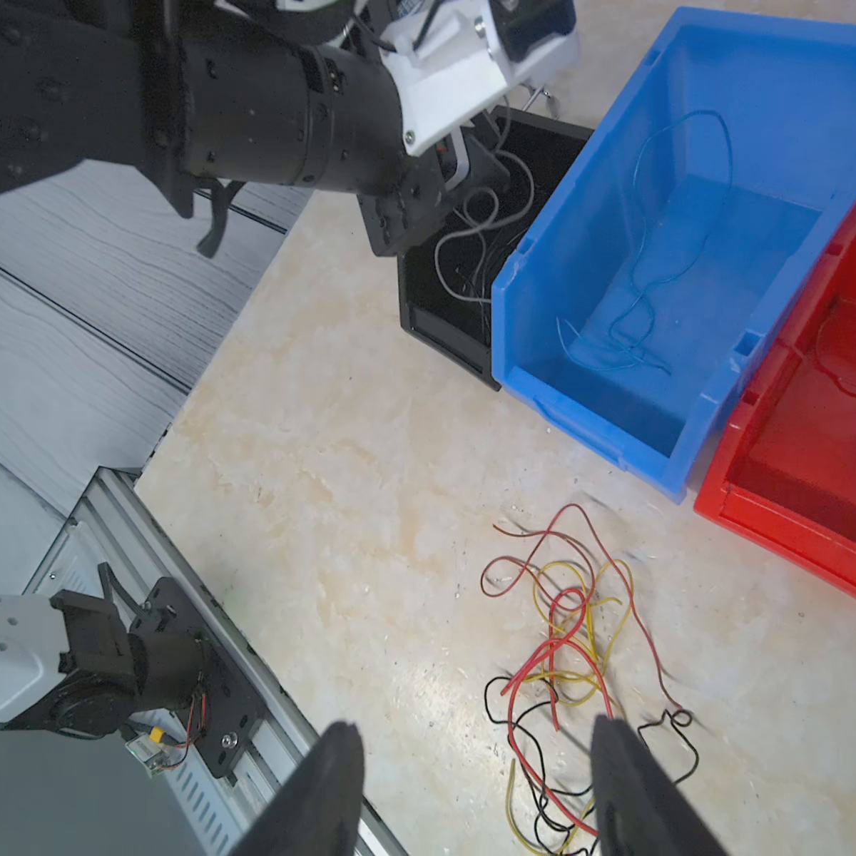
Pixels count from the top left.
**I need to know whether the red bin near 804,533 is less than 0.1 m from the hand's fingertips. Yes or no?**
no

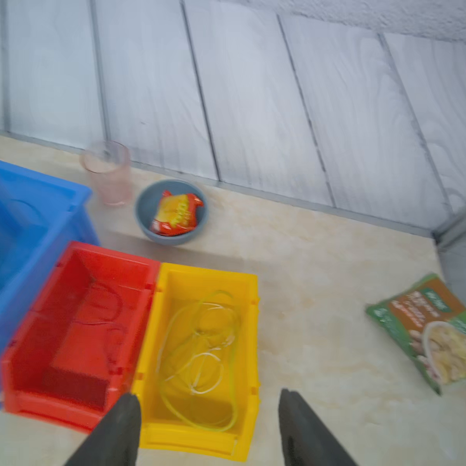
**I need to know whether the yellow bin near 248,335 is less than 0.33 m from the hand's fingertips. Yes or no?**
yes

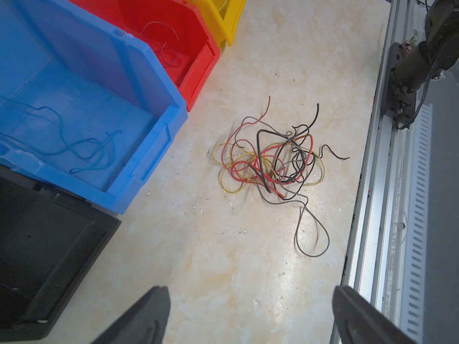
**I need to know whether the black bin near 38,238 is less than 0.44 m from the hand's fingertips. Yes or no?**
yes

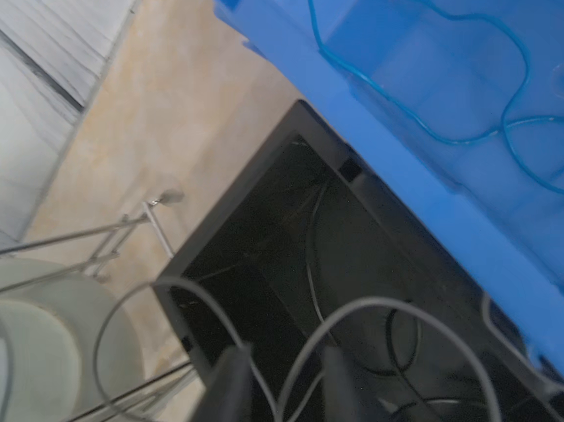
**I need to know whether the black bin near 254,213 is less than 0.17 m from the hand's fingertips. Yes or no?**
yes

